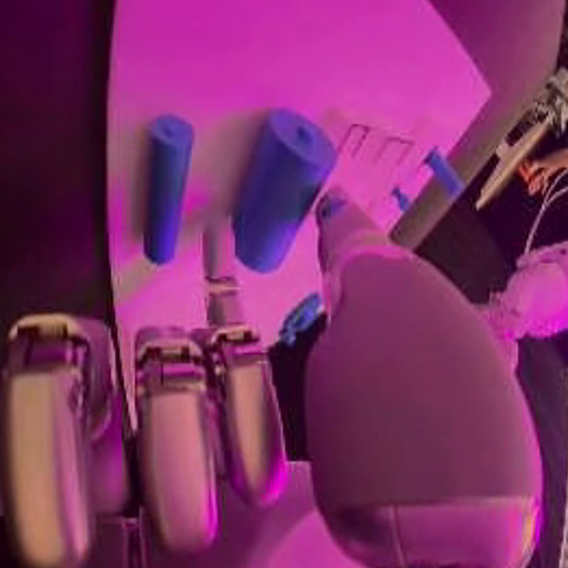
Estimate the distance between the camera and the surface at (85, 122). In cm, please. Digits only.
7.8
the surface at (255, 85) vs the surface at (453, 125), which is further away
surface at (453, 125)
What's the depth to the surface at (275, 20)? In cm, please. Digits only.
9.1
